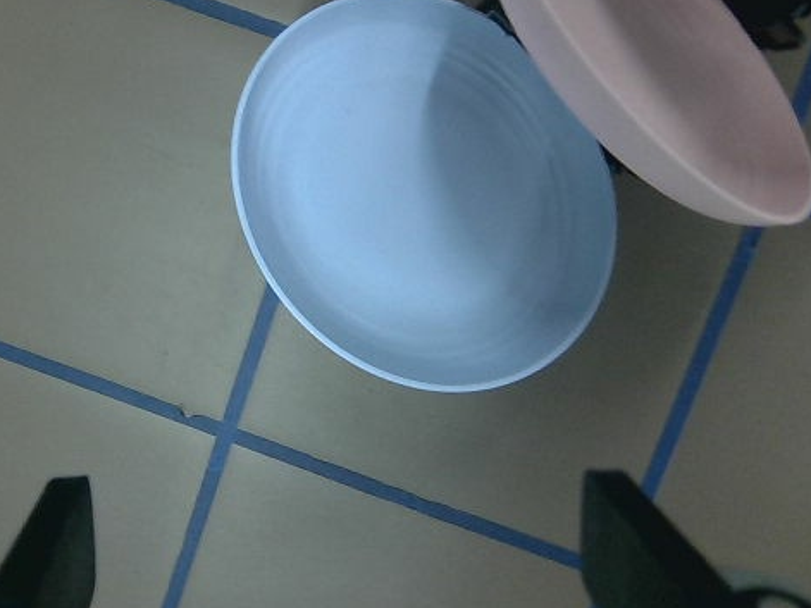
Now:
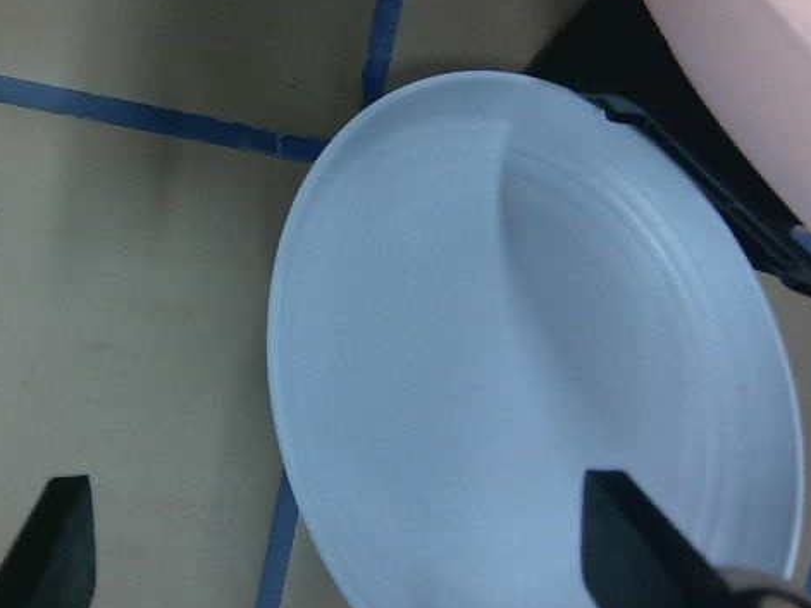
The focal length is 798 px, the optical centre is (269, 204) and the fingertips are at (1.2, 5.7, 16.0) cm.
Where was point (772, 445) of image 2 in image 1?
[588, 281]
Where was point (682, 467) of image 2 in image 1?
[525, 280]
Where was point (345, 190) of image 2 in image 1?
[315, 56]
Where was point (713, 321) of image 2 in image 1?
[574, 196]
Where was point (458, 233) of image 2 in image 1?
[395, 99]
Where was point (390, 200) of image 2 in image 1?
[348, 71]
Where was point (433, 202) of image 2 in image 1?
[380, 77]
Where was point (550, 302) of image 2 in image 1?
[453, 157]
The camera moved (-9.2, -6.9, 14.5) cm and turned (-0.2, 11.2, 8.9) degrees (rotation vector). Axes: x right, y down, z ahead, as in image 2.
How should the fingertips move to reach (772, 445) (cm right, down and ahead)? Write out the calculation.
In image 1: (588, 281)
Lens distortion: small
Without the rotation = (588, 281) rotated by (0.2, -11.2, -8.9) degrees = (426, 238)
Shift in x = 426 - 772 = -346 px
Pixels from centre = 426 - 269 = 157 px
Depth = (focal length × move right - pixels from centre × move ahead) / shift = (798 × (-9.2) - 157 × 14.5) / (-346) = (-7341.6 - 2276.5) / (-346) = -9618.1 / (-346) = 27.8 cm
Right of the camera = (x - centre x) × depth / focal length = (772 - 269) × 27.8 / 798 = 17.5 cm
Down from the camera = (y - centre y) × depth / focal length = (445 - 204) × 27.8 / 798 = 8.4 cm
From the fingertips = (right, down, depth) - fingertips = (17.5, 8.4, 27.8) - (1.2, 5.7, 16.0) = (16.3, 2.7, 11.8) cm
Would closing now pinch that exact spot? no
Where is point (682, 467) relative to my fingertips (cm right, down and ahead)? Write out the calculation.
In image 1: (525, 280)
Lens distortion: small
Without the rotation = (525, 280) rotated by (0.2, -11.2, -8.9) degrees = (370, 247)
Shift in x = 370 - 682 = -312 px
Pixels from centre = 370 - 269 = 101 px
Depth = (focal length × move right - pixels from centre × move ahead) / shift = (798 × (-9.2) - 101 × 14.5) / (-312) = (-7341.6 - 1464.5) / (-312) = -8806.1 / (-312) = 28.2 cm
Right of the camera = (x - centre x) × depth / focal length = (682 - 269) × 28.2 / 798 = 14.6 cm
Down from the camera = (y - centre y) × depth / focal length = (467 - 204) × 28.2 / 798 = 9.3 cm
From the fingertips = (right, down, depth) - fingertips = (14.6, 9.3, 28.2) - (1.2, 5.7, 16.0) = (13.4, 3.6, 12.2) cm
Would closing now pinch that exact spot? no
